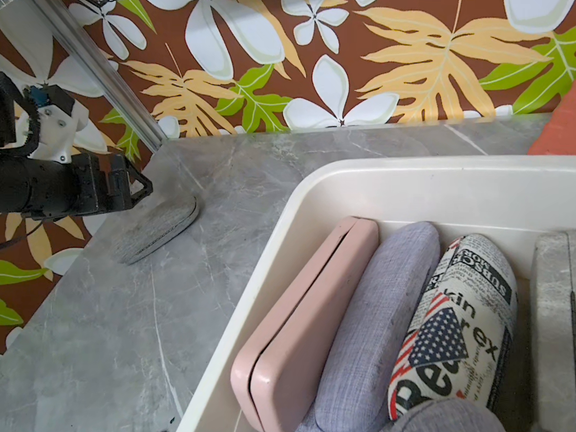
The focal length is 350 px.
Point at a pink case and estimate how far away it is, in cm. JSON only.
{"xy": [279, 363], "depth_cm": 19.6}
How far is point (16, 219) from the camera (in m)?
0.617
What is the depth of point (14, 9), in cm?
59.2
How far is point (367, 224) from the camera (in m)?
0.285
